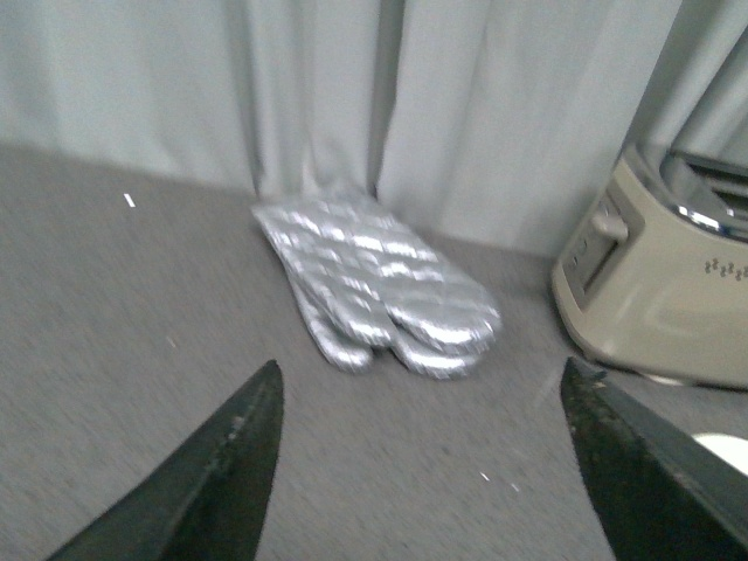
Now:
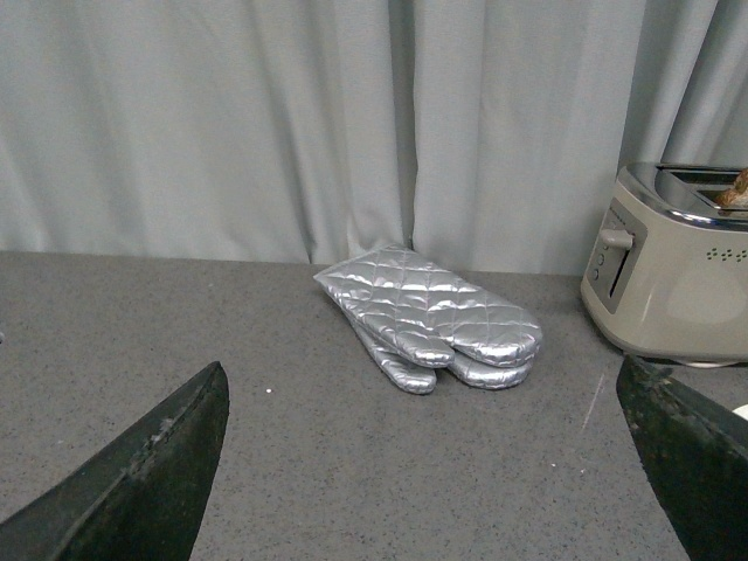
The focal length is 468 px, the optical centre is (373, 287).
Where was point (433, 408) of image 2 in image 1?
[361, 390]
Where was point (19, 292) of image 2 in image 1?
out of view
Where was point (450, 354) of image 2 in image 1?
[392, 332]
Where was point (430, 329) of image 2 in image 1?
[376, 296]
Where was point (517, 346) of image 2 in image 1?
[470, 334]
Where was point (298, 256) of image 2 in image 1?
[241, 180]
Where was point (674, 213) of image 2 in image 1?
[680, 210]
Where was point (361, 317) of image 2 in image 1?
[299, 272]
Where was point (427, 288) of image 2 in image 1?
[382, 247]
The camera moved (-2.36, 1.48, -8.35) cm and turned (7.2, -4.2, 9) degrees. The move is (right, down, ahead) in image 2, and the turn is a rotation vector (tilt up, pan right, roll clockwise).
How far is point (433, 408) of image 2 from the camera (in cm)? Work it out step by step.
Match in image 1: (361, 390)
Lens distortion: small
Corrected for the turn = (361, 390) rotated by (-7.2, 4.2, -9) degrees = (417, 452)
Shift in y = 452 − 408 = 44 px
Pixels from centre = 452 − 287 = 165 px
Depth = (focal length × move down − pixels from centre × move ahead) ÷ shift = (468 × 1.48 − 165 × (-8.35)) ÷ 44 = (692.64 − (-1377.75)) ÷ 44 = 2070.39 ÷ 44 = 47.1 cm
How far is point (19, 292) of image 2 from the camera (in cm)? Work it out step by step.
Match in image 1: out of view, so can't triangulate
Depth by eye ≈ 63.0 cm
